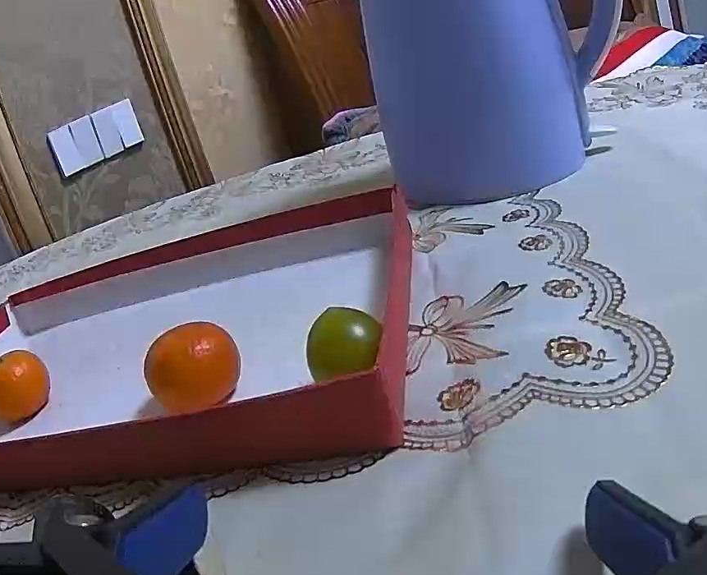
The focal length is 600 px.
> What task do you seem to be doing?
Probably picking or placing small round produce
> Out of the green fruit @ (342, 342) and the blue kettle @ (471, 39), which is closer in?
green fruit
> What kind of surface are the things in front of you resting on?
A table with a patterned white tablecloth
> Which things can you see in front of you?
I can see two orange fruits and a round green one in a shallow red box with a white inside, a bluish-purple pitcher with a handle, a patterned tablecloth, and white switches on the wall.
